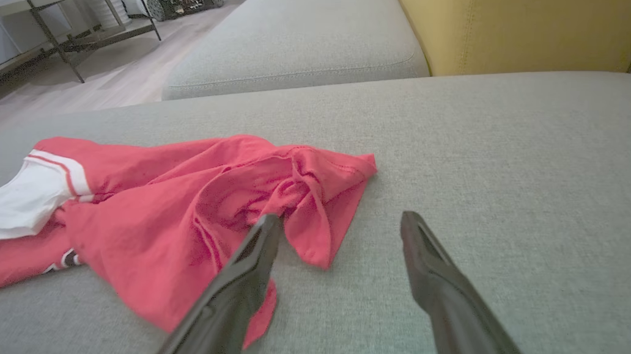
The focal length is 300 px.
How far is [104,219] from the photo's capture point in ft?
0.723

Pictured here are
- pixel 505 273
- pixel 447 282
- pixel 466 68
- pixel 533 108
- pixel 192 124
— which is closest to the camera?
pixel 447 282

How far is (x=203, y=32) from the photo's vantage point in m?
2.388

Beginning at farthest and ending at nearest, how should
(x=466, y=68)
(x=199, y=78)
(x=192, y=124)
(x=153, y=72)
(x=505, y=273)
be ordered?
1. (x=153, y=72)
2. (x=199, y=78)
3. (x=466, y=68)
4. (x=192, y=124)
5. (x=505, y=273)

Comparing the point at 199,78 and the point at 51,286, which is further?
the point at 199,78

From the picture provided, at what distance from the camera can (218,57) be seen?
65.6 cm

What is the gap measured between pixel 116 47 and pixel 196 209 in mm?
2827

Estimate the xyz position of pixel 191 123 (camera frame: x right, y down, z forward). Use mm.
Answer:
(-149, -64, 378)

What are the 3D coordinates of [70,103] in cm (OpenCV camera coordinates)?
(-128.2, -38.4, 164.6)

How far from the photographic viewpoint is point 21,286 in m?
0.229

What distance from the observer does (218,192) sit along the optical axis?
209 millimetres

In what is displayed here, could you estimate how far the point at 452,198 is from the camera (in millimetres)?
220

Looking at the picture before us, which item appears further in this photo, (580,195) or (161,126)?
(161,126)

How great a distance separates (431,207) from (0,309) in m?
0.328

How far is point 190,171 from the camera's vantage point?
0.257m

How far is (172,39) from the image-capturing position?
236.2 centimetres

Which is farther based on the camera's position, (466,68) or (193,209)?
(466,68)

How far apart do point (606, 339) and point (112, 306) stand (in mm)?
297

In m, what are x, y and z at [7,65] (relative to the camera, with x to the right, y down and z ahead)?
(-1.967, -0.718, 1.994)

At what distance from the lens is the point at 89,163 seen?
297 millimetres

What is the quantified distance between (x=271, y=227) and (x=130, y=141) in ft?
1.114

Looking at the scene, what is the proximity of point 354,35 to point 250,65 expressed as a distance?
220 millimetres

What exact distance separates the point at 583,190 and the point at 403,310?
0.554ft
